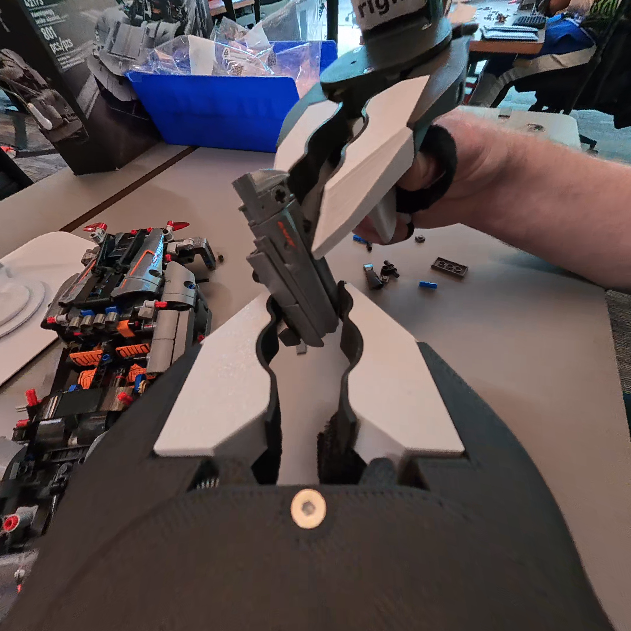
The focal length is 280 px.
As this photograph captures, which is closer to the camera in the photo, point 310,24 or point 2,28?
point 2,28

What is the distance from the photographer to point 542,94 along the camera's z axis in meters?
1.508

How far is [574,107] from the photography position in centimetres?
143.0

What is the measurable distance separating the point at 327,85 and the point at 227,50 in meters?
0.346

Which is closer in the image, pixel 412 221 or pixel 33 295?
pixel 412 221

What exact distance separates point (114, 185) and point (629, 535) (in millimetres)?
635

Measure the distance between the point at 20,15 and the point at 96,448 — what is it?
53.0 centimetres

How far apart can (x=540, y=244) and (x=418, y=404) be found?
0.252 m

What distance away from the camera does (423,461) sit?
0.199 feet

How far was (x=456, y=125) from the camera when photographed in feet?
0.571

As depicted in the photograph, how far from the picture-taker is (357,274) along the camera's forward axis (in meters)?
0.288

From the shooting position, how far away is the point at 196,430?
6.6cm

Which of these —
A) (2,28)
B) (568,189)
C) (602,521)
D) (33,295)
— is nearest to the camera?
(602,521)

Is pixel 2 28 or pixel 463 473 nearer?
pixel 463 473

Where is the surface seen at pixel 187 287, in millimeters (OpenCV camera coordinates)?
(-109, -24, 234)

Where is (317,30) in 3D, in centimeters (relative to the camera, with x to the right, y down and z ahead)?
(0.1, -46.5, 45.5)

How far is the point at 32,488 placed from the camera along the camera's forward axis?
15.4cm

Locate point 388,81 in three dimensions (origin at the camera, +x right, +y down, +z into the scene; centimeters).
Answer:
(3.7, -11.9, 14.3)

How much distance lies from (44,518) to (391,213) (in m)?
0.249

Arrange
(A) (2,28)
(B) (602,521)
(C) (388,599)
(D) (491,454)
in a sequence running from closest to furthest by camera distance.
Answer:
(C) (388,599) → (D) (491,454) → (B) (602,521) → (A) (2,28)

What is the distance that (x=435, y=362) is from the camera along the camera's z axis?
0.284 ft

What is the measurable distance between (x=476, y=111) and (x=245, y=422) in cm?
69.3

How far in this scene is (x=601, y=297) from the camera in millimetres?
259
